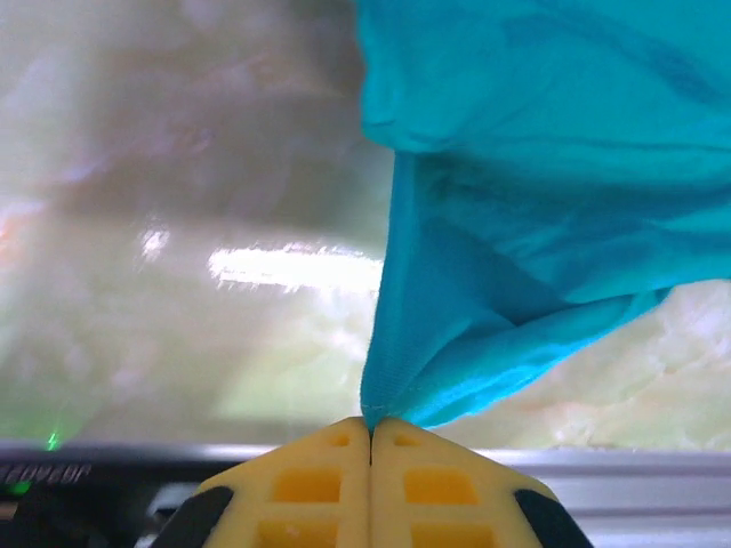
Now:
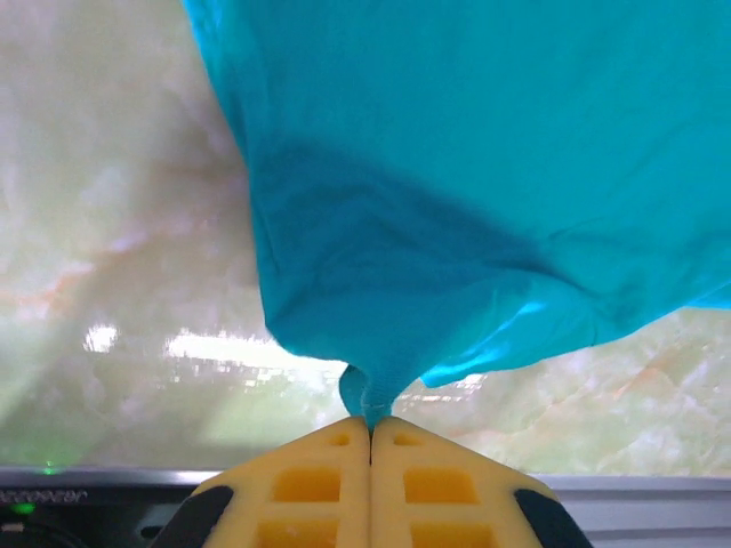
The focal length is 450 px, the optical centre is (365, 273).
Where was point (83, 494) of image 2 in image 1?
[84, 473]
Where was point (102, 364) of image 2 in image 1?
[80, 329]
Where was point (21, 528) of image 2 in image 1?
[14, 510]
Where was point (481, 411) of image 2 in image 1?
[569, 381]
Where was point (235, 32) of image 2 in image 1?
out of view
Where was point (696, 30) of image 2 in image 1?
out of view
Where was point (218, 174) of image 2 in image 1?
[203, 61]
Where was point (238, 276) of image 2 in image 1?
[244, 215]
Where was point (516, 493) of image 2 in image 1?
on the gripper
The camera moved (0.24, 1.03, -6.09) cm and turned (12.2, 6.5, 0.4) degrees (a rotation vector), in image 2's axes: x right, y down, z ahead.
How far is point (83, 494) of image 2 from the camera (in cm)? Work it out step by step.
In image 1: (84, 473)
Lens distortion: small
Corrected for the turn = (84, 473) rotated by (-12.2, -6.5, -0.4) degrees = (-39, 631)
Shift in y = 631 − 494 = 137 px
Pixels from centre = 631 − 273 = 358 px
Depth = (focal length × move down − pixels from centre × move ahead) / shift = (450 × 1.03 − 358 × (-6.09)) / 137 = (463.5 − (-2180.22)) / 137 = 2643.72 / 137 = 19.3 cm
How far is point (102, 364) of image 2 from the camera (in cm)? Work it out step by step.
In image 1: (80, 329)
Lens distortion: small
Corrected for the turn = (80, 329) rotated by (-12.2, -6.5, -0.4) degrees = (-16, 443)
Shift in x = -16 − 102 = -118 px
Pixels from centre = -16 − 365 = -381 px
Depth = (focal length × move right − pixels from centre × move ahead) / shift = (450 × 0.24 − (-381) × (-6.09)) / (-118) = (108 − 2320.29) / (-118) = -2212.29 / (-118) = 18.7 cm
